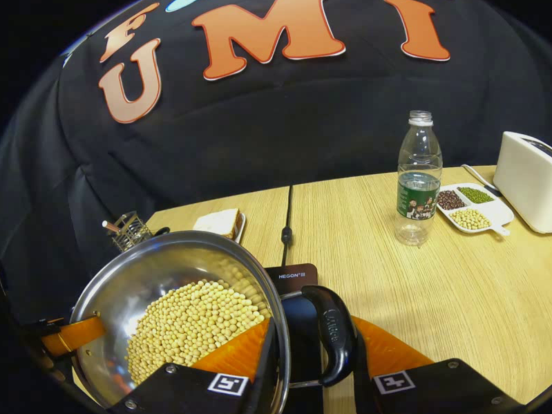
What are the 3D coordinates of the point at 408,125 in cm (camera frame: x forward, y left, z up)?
(48.9, -35.0, 26.6)

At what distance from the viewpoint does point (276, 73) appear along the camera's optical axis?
45.4cm

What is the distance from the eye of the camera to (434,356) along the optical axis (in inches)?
5.40

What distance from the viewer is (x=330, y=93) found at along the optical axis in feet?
1.560

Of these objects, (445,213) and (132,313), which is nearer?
(132,313)

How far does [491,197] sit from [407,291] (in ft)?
1.066

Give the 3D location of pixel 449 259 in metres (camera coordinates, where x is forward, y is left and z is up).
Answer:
(0.244, -0.254, -0.084)

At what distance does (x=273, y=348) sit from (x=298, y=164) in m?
0.564

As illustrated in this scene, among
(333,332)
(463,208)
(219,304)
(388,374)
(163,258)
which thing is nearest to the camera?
(388,374)

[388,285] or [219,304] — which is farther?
[388,285]

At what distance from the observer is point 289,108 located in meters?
0.511

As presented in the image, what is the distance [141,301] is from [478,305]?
440 mm

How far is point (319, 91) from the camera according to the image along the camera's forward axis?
475mm

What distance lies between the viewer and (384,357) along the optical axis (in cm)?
6.9

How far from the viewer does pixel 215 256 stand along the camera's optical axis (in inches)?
8.17

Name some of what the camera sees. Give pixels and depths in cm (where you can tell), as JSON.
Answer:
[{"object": "cord", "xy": [287, 229]}, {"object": "bean tray", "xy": [472, 209], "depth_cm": 28.9}, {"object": "toaster", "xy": [538, 181]}, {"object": "bottle", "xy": [417, 177], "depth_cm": 23.6}]

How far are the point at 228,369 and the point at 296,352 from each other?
102mm

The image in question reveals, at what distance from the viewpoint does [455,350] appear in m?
0.130
